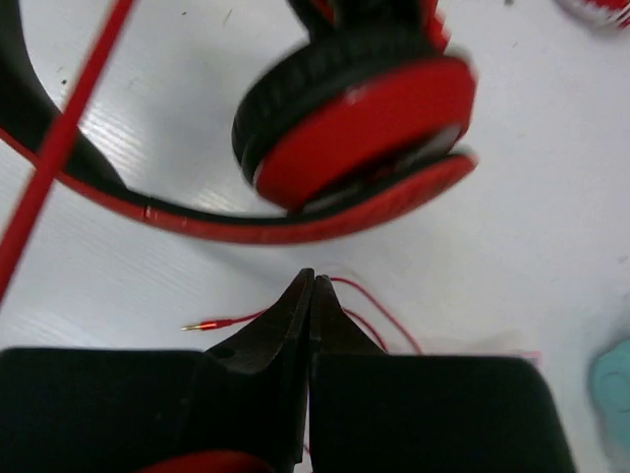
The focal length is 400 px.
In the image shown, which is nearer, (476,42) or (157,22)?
(157,22)

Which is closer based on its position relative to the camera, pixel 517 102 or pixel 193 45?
pixel 193 45

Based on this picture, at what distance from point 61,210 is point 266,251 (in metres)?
0.156

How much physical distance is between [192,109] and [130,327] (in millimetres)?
177

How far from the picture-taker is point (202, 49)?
321 millimetres

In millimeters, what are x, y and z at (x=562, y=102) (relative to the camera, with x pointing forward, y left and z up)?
(379, -243, 132)

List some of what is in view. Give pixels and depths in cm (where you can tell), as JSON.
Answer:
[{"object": "gold-coloured plug", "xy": [203, 324], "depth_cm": 31.9}, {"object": "thin red cable", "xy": [390, 317]}]

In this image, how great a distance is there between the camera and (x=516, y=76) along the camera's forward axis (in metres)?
0.370

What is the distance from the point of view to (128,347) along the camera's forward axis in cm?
31.0

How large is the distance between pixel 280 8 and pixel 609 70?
0.333 metres

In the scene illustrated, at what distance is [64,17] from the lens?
0.998ft

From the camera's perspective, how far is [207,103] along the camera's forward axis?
322 millimetres

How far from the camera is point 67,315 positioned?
30.2 cm

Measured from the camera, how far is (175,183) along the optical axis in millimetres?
317

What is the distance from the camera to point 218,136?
1.059 feet

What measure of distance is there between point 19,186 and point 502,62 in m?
0.421

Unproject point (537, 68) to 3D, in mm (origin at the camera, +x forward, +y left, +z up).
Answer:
(375, -216, 163)

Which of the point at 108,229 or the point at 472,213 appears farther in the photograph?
the point at 472,213
